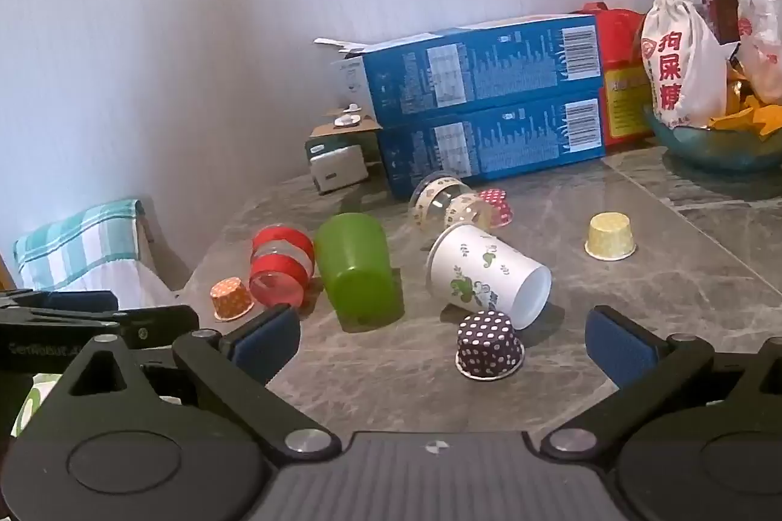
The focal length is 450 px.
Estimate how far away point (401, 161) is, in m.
0.604
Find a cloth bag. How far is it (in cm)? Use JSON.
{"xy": [685, 64], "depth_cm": 45.9}
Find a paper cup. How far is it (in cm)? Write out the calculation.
Location: (473, 271)
Edge pixels: (431, 251), (546, 302)
Span in pixels = sqrt((546 - 431)^2 + (302 - 251)^2) = 126 px
Actual span: about 9.8 cm
Distance = focal length * actual span / span in pixels = 450 * 9.8 / 126 = 35.0 cm
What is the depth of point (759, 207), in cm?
40.2
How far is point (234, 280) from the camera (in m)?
0.444
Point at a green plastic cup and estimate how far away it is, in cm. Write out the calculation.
Location: (349, 241)
Edge pixels: (319, 273), (389, 259)
Span in pixels = sqrt((389 - 319)^2 + (273 - 259)^2) = 71 px
Actual span: about 6.3 cm
Distance = focal length * actual span / span in pixels = 450 * 6.3 / 71 = 39.9 cm
